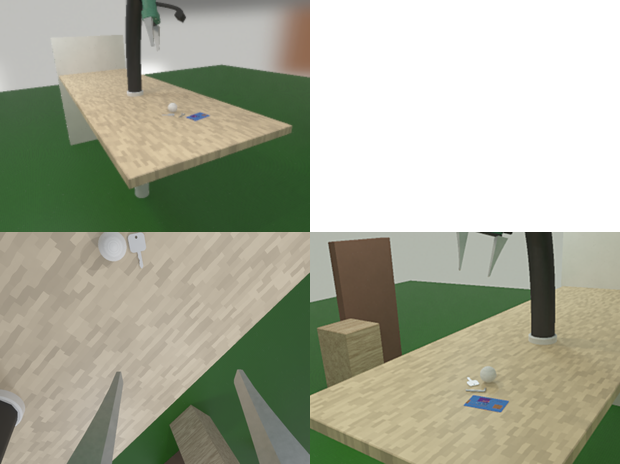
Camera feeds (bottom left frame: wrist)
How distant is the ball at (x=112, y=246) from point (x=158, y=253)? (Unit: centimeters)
8.6 centimeters or so.
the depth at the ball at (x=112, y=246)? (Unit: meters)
I'd estimate 0.278 meters.
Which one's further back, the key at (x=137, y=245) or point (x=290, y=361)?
Point (x=290, y=361) is farther.
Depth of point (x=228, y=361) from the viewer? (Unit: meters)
1.410 meters from the camera.
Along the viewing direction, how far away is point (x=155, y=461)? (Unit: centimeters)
Roughly 174.4 centimeters from the viewpoint.
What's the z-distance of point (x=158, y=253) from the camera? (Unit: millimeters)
I'd estimate 336 millimeters.
